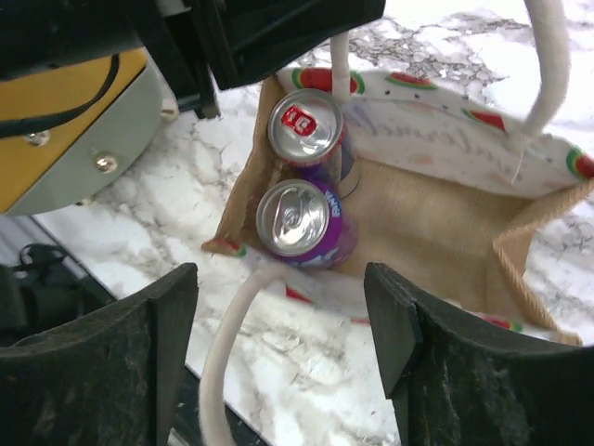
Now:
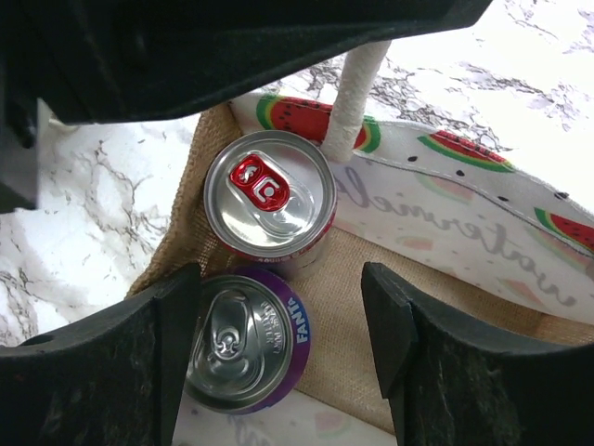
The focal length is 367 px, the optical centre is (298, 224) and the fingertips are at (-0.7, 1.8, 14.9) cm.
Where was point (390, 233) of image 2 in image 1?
[401, 155]
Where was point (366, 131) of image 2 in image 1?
[354, 80]
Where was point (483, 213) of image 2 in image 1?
[444, 121]
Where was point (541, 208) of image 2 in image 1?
[463, 108]
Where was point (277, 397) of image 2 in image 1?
[322, 250]
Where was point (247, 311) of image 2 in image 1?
[301, 200]
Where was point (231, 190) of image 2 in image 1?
[283, 127]
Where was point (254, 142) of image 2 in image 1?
[293, 98]
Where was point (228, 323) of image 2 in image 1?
[291, 207]
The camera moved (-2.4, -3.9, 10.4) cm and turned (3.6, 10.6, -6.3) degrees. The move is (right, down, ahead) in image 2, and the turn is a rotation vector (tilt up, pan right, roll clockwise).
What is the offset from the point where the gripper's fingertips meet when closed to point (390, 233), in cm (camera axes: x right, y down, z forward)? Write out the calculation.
Match in image 1: (401, 155)
Lens distortion: small
With the camera's turn undone = (401, 155) rotated by (-3.6, -10.6, 6.3) degrees = (335, 188)
Parallax in x = 335 - 390 = -55 px
Pixels from centre = 335 - 298 = 37 px
Depth = (focal length * move right - pixels from centre * move ahead) / parallax = (367 * (-2.4) - 37 * 10.4) / (-55) = (-880.8 - 384.8) / (-55) = -1265.6 / (-55) = 23.0 cm
Right of the camera = (x - centre x) * depth / focal length = (390 - 298) * 23.0 / 367 = 5.8 cm
Down from the camera = (y - centre y) * depth / focal length = (233 - 224) * 23.0 / 367 = 0.6 cm
From the fingertips = (right, down, depth) - fingertips = (5.8, 0.6, 23.0) - (-0.7, 1.8, 14.9) = (6.5, -1.2, 8.1) cm
Would closing now pinch that exact spot? no
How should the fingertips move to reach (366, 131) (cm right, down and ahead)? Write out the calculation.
Match in image 1: (354, 80)
Lens distortion: small
With the camera's turn undone = (354, 80) rotated by (-3.6, -10.6, 6.3) degrees = (299, 111)
Parallax in x = 299 - 366 = -67 px
Pixels from centre = 299 - 298 = 1 px
Depth = (focal length * move right - pixels from centre * move ahead) / parallax = (367 * (-2.4) - 1 * 10.4) / (-67) = (-880.8 - 10.4) / (-67) = -891.2 / (-67) = 13.3 cm
Right of the camera = (x - centre x) * depth / focal length = (366 - 298) * 13.3 / 367 = 2.5 cm
Down from the camera = (y - centre y) * depth / focal length = (131 - 224) * 13.3 / 367 = -3.4 cm
From the fingertips = (right, down, depth) - fingertips = (2.5, -3.4, 13.3) - (-0.7, 1.8, 14.9) = (3.2, -5.2, -1.6) cm
Would closing now pinch that exact spot? no
